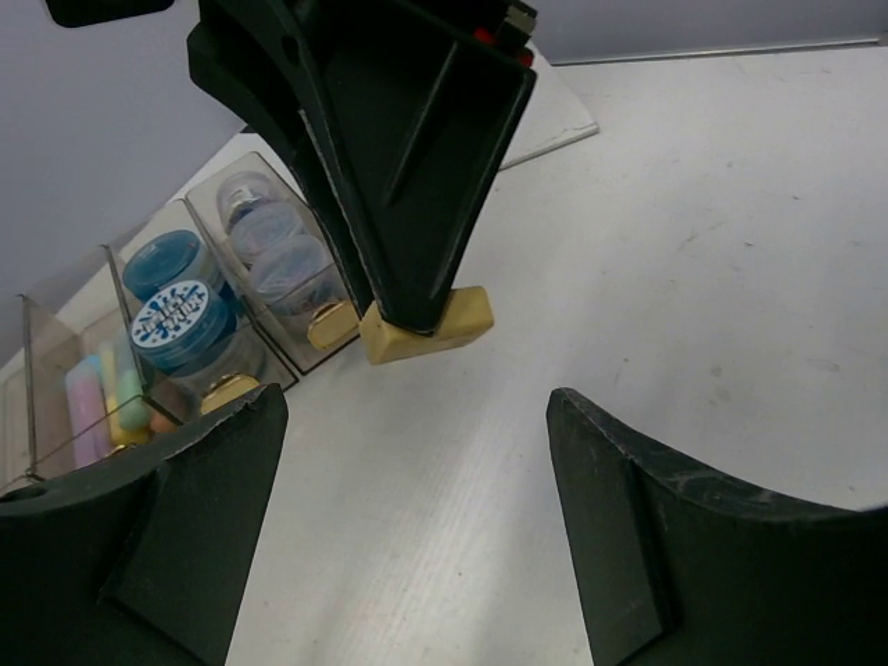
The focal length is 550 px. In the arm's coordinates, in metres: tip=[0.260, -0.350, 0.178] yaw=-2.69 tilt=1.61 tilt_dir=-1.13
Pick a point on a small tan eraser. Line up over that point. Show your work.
Small tan eraser: at (466, 319)
Spot straight below the gripper: (523, 583)
Offset right in the image ≈ 0.019 m, after correcting for the viewing angle (in raw pixels, the point is left of the landing spot)
Offset up in the image ≈ 0.018 m
Image right, in the arm's axes = (cos(yaw), sin(yaw)) = (cos(-2.69), sin(-2.69)) = (-0.900, -0.436)
Image up, in the arm's axes = (-sin(yaw), cos(yaw)) = (0.436, -0.900)
Move = offset right × image right + offset up × image up = 0.019 × (-0.900, -0.436) + 0.018 × (0.436, -0.900) = (-0.009, -0.024) m
Goal = tip + move = (0.260, -0.350) + (-0.009, -0.024) = (0.251, -0.374) m
Distance to move = √((-0.009)² + (-0.024)²) = 0.026 m
Lined up to begin with (within 0.02 m)? 0.026 ≥ 0.02, so no
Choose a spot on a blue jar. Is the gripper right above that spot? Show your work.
Blue jar: at (176, 255)
Spot straight below the gripper: (523, 583)
Offset right in the image ≈ -0.222 m
Offset up in the image ≈ 0.231 m
Image right, in the arm's axes = (cos(yaw), sin(yaw)) = (cos(-2.69), sin(-2.69)) = (-0.900, -0.436)
Image up, in the arm's axes = (-sin(yaw), cos(yaw)) = (0.436, -0.900)
Move = offset right × image right + offset up × image up = -0.222 × (-0.900, -0.436) + 0.231 × (0.436, -0.900) = (0.301, -0.111) m
Goal = tip + move = (0.260, -0.350) + (0.301, -0.111) = (0.561, -0.461) m
Distance to move = √(0.301² + (-0.111)²) = 0.321 m
Lined up (within 0.02 m)? 0.321 ≥ 0.02, so no
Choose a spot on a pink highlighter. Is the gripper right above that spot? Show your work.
Pink highlighter: at (81, 382)
Spot straight below the gripper: (523, 583)
Offset right in the image ≈ -0.316 m
Offset up in the image ≈ 0.162 m
Image right, in the arm's axes = (cos(yaw), sin(yaw)) = (cos(-2.69), sin(-2.69)) = (-0.900, -0.436)
Image up, in the arm's axes = (-sin(yaw), cos(yaw)) = (0.436, -0.900)
Move = offset right × image right + offset up × image up = -0.316 × (-0.900, -0.436) + 0.162 × (0.436, -0.900) = (0.355, -0.008) m
Goal = tip + move = (0.260, -0.350) + (0.355, -0.008) = (0.615, -0.358) m
Distance to move = √(0.355² + (-0.008)²) = 0.355 m
Lined up (within 0.02 m)? 0.355 ≥ 0.02, so no
